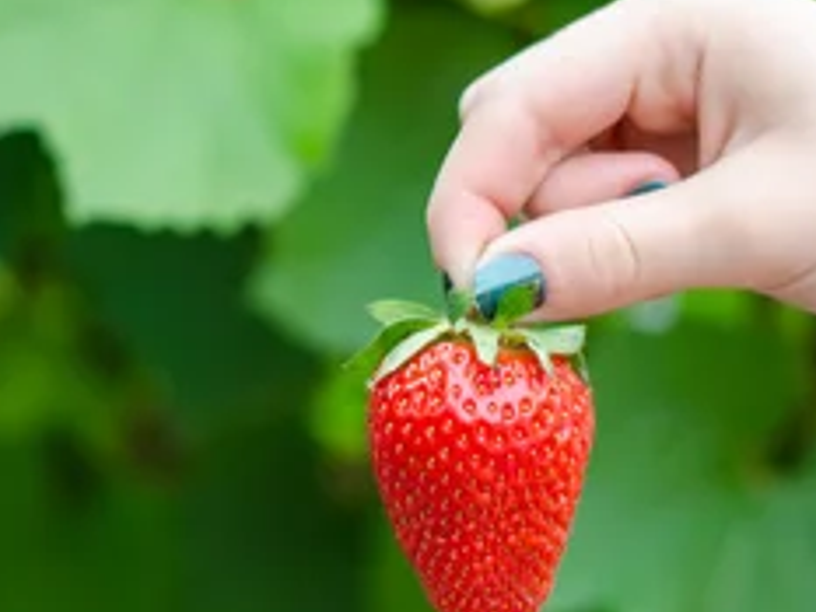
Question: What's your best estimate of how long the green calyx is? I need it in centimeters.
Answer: 3.4 centimeters

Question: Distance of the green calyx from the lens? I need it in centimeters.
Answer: 58.1 centimeters

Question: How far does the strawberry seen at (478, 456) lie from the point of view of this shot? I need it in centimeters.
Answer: 58.9 centimeters

